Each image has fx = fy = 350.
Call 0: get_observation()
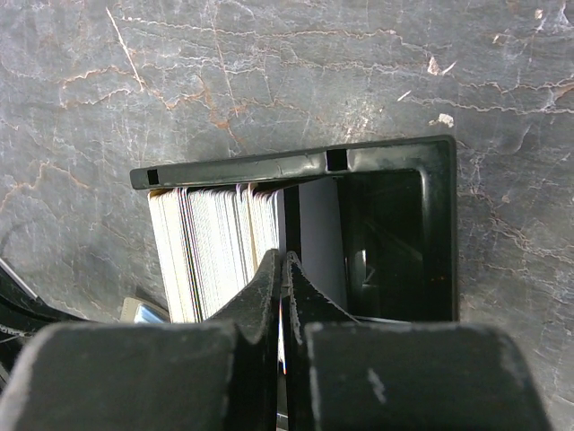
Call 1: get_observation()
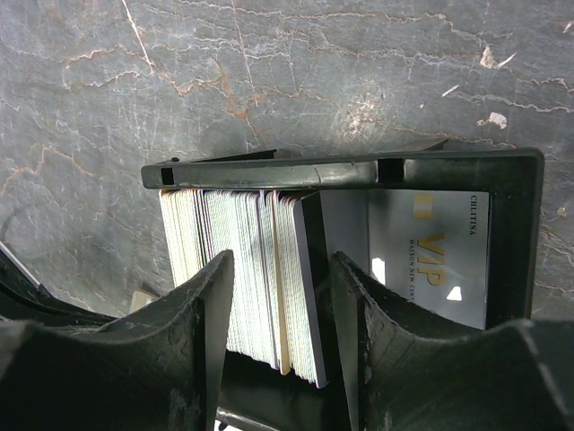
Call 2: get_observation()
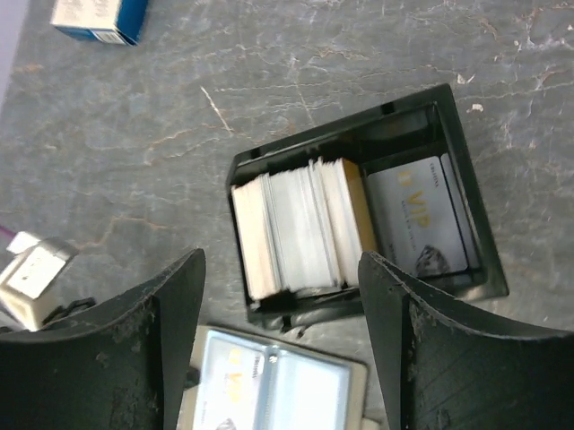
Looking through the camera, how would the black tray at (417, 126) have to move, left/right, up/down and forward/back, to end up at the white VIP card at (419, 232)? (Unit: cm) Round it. Right by 2 centimeters, down by 7 centimeters, forward by 4 centimeters.
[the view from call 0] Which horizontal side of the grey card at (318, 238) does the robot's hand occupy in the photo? Left.
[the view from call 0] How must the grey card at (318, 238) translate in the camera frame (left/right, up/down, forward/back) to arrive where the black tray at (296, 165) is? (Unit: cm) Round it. Left by 1 centimeter, up by 3 centimeters, back by 5 centimeters.
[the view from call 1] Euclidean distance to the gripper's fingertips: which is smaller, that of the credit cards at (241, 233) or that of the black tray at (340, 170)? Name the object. The credit cards.
